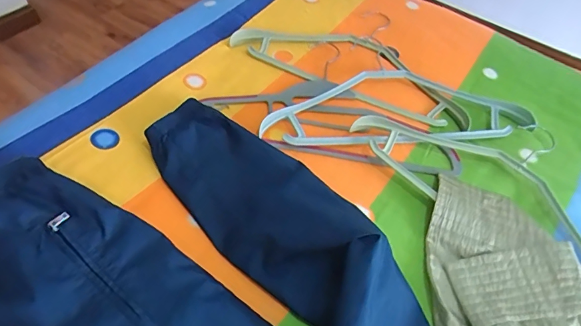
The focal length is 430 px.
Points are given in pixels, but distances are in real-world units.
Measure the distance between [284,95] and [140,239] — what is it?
0.985 feet

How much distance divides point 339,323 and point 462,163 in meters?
0.304

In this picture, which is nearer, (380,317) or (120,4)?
(380,317)

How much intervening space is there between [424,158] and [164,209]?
0.359m

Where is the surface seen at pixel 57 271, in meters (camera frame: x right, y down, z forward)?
(-0.234, 0.109, 0.429)

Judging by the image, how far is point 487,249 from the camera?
0.505m

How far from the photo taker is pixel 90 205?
469 mm

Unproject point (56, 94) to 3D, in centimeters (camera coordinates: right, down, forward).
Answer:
(-33.5, -9.8, 61.2)

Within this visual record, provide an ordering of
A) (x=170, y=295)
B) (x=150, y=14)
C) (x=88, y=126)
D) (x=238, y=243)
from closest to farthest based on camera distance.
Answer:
(x=170, y=295)
(x=238, y=243)
(x=88, y=126)
(x=150, y=14)

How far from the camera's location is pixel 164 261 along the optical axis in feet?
1.469

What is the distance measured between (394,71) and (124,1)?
128.5 centimetres

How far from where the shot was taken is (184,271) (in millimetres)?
445

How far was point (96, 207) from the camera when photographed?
1.537 feet

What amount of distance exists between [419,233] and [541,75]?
35.9 centimetres

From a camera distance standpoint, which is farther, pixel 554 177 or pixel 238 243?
pixel 554 177

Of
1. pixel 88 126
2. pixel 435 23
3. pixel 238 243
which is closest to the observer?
pixel 238 243

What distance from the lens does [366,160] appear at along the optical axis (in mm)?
585

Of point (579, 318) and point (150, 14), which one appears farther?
point (150, 14)

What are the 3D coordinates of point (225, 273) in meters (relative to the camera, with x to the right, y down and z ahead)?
(-0.074, 0.125, 0.484)

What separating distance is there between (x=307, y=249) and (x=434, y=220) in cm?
17.8

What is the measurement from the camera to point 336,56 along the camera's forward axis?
0.691 m

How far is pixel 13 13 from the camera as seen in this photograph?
55.62 inches

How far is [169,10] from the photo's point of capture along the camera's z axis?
154.0 cm
